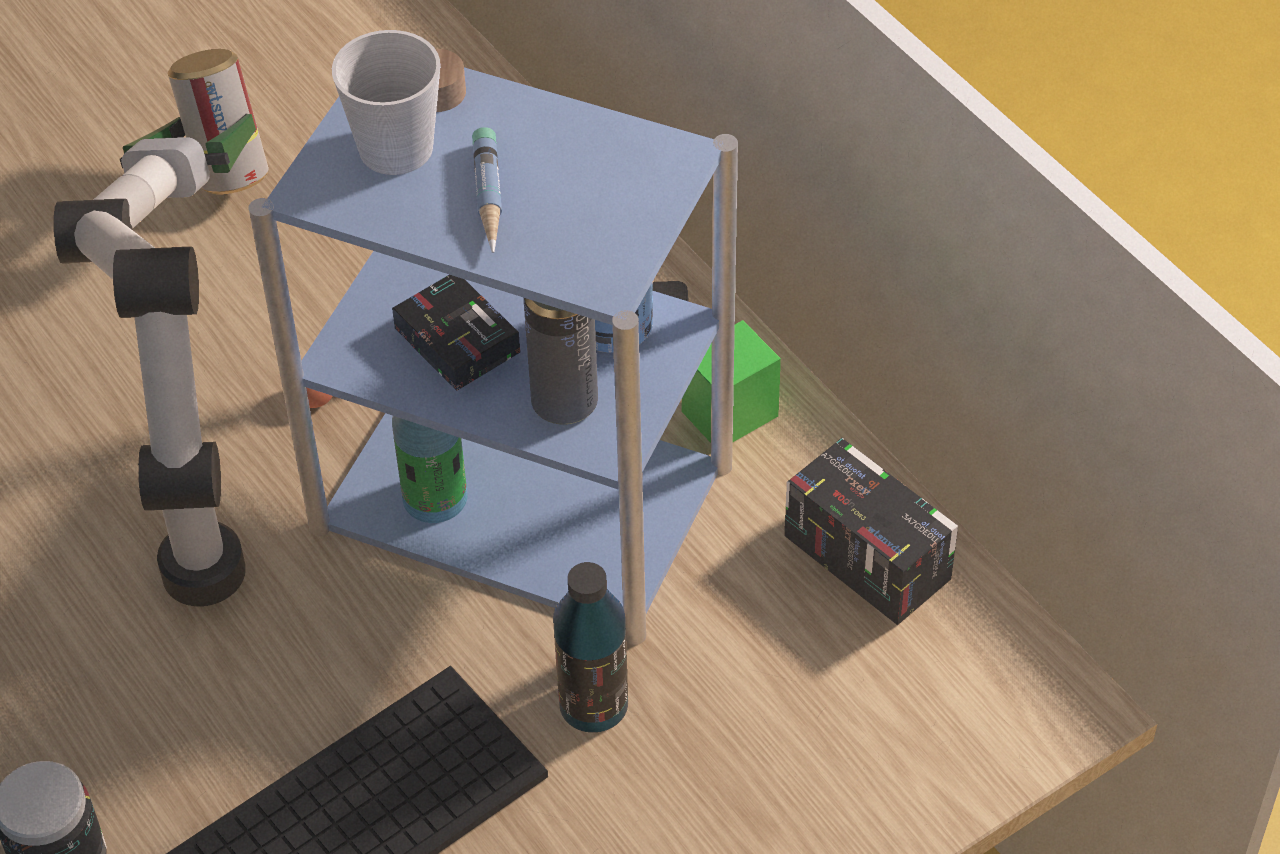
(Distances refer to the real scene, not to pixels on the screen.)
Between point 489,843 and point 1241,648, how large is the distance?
2.280ft

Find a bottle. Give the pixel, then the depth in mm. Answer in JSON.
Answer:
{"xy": [429, 471], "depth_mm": 2208}

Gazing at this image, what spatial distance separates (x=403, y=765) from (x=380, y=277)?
0.400 m

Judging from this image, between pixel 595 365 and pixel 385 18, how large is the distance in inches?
29.88

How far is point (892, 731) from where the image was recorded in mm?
2137

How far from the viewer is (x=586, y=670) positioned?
2071mm

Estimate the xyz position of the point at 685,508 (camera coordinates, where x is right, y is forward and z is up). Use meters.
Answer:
(0.039, 2.270, -0.070)

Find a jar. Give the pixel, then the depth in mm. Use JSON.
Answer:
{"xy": [47, 812], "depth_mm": 1993}

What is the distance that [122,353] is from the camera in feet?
7.885

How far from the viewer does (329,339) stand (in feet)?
7.021

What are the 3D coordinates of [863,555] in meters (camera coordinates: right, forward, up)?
(0.184, 2.176, -0.106)

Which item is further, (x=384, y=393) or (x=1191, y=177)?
(x=1191, y=177)

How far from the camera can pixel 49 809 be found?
6.544ft

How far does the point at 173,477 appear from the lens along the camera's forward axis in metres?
2.113

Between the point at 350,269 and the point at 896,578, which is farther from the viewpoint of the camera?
the point at 350,269

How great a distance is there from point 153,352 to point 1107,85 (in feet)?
6.560

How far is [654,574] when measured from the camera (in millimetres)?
2226

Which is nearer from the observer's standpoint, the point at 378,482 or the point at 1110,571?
the point at 378,482

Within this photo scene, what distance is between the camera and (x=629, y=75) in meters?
2.822
